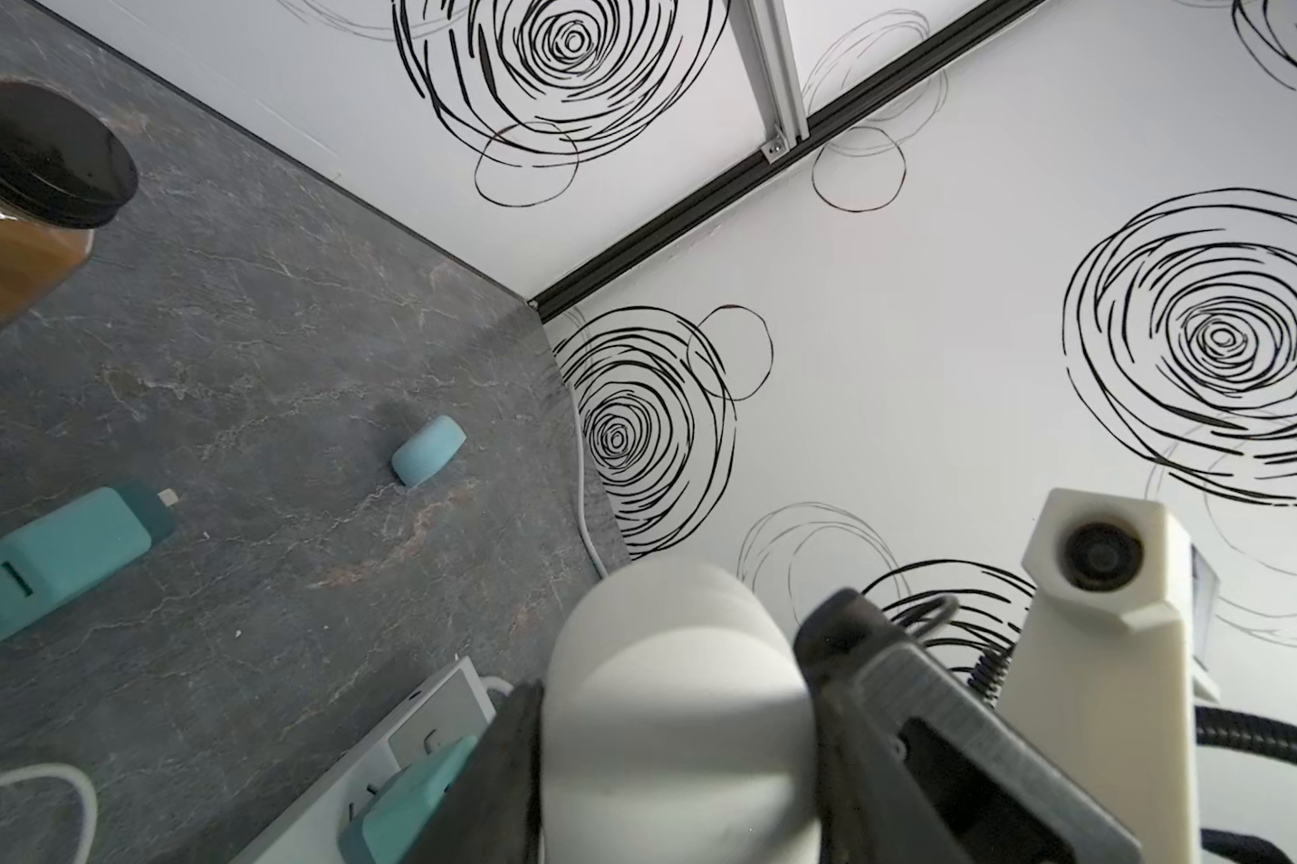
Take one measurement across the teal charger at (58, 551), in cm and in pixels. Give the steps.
True span ≈ 2.7 cm
Edges: (39, 518), (82, 593)
Span in pixels = √((82 - 39)² + (593 - 518)²) = 86 px
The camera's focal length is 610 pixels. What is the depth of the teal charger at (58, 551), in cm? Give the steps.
Depth = focal length × true span / span in pixels = 610 × 2.7 / 86 = 19.2 cm
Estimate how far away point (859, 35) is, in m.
0.725
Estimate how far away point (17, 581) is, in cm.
19.6
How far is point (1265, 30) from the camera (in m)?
0.693
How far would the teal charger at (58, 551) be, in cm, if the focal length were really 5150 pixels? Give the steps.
Depth = focal length × true span / span in pixels = 5150 × 2.7 / 86 = 161.7 cm
